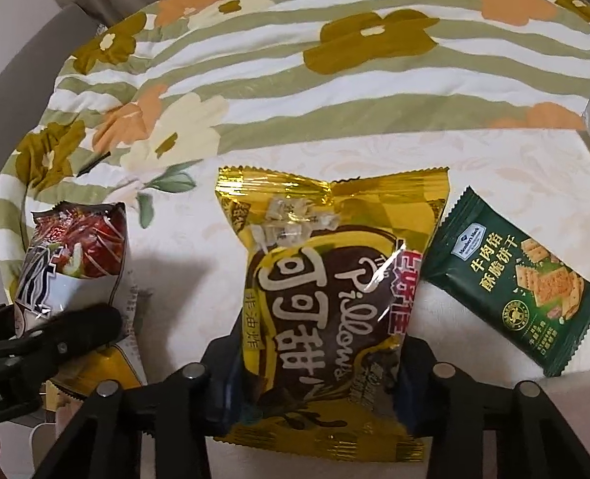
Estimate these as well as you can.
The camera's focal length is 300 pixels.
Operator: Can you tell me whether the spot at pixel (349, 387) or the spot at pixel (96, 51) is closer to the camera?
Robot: The spot at pixel (349, 387)
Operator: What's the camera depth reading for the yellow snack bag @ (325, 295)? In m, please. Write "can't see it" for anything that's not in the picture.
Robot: 0.078 m
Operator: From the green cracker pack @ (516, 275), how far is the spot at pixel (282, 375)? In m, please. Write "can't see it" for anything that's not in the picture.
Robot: 0.102 m
